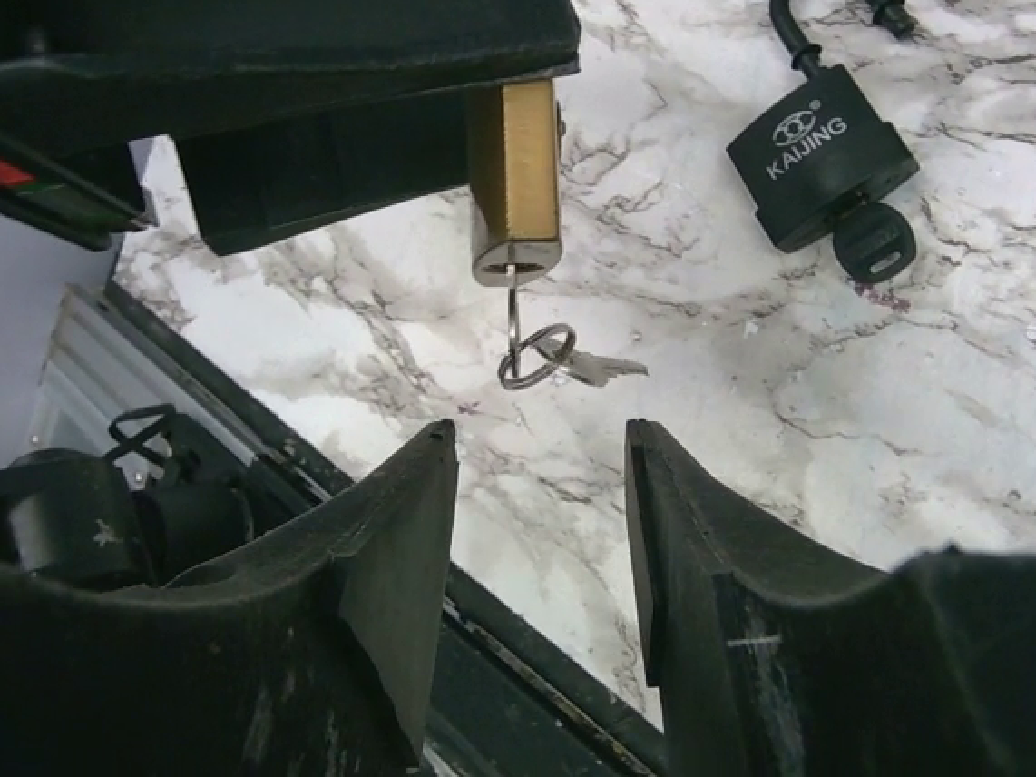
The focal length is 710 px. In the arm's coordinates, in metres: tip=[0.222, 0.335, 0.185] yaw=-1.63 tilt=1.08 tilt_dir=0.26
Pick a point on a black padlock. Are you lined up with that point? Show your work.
Black padlock: pixel (822, 160)
Where the gripper would land if it went straight down: (770, 434)
Offset right in the picture ≈ 0.033 m
Offset up in the picture ≈ 0.097 m
Picture right, in the arm's axes = (cos(yaw), sin(yaw)) = (cos(-1.63), sin(-1.63)) = (-0.059, -0.998)
Picture up, in the arm's axes = (-sin(yaw), cos(yaw)) = (0.998, -0.059)
Move = offset right × picture right + offset up × picture up = 0.033 × (-0.059, -0.998) + 0.097 × (0.998, -0.059) = (0.095, -0.039) m
Goal = tip + move = (0.222, 0.335) + (0.095, -0.039) = (0.317, 0.296) m
Distance to move = √(0.095² + (-0.039)²) = 0.103 m
Lined up (within 0.02 m)? 0.103 ≥ 0.02, so no
